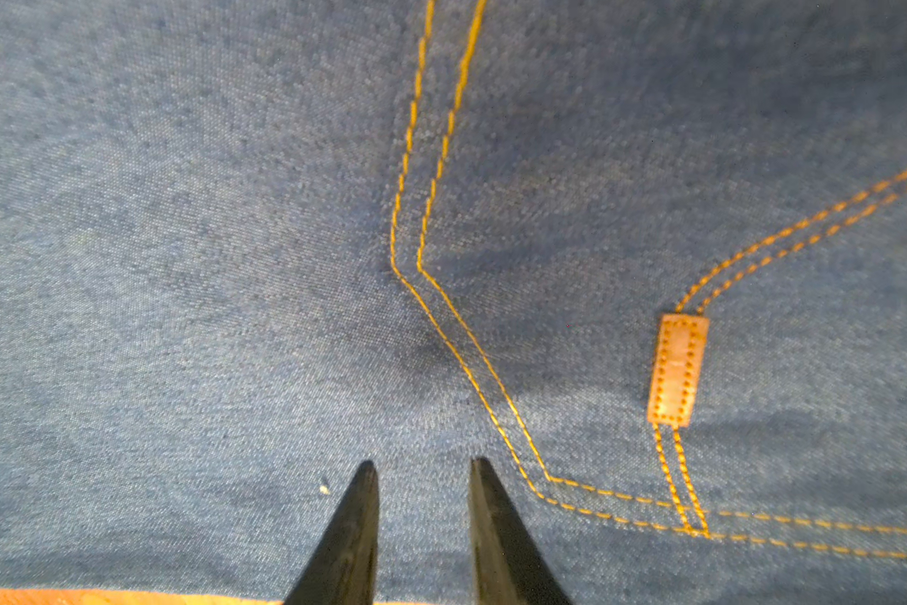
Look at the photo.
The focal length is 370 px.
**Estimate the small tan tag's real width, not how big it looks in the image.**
I'd say 12mm.

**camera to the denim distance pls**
Roughly 116mm.

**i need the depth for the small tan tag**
Looks like 97mm.

